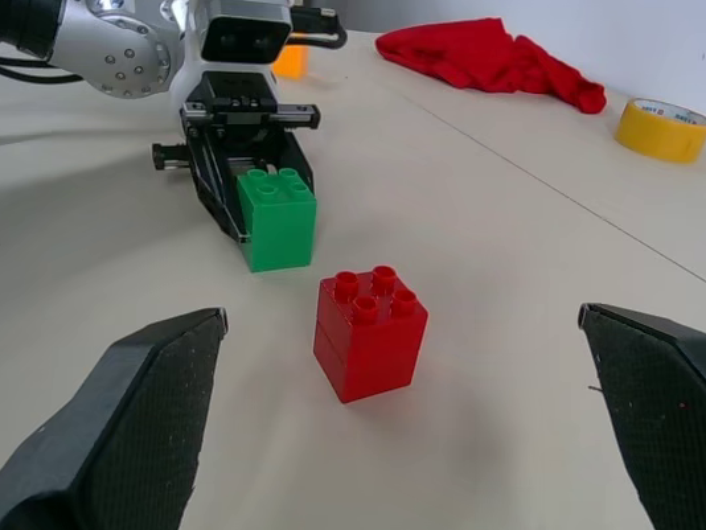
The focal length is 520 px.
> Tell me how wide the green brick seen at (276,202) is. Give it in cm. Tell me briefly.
Roughly 3.3 centimeters.
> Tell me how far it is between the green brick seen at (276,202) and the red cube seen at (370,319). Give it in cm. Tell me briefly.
Estimated: 9.2 centimeters.
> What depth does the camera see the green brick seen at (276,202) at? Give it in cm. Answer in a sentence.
The green brick seen at (276,202) sits about 24.7 centimeters away.
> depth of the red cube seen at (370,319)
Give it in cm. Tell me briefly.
18.4 centimeters, roughly.
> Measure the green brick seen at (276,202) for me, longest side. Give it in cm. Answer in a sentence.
It measures roughly 4.6 centimeters.
